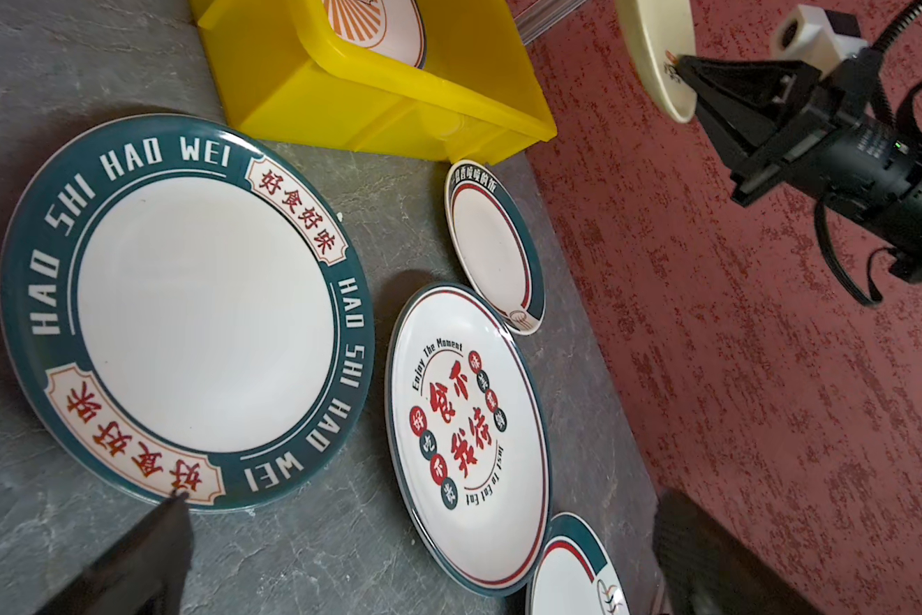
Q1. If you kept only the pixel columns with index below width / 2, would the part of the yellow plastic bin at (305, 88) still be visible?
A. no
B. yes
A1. B

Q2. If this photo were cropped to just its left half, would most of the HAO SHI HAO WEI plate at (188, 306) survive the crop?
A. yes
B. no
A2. A

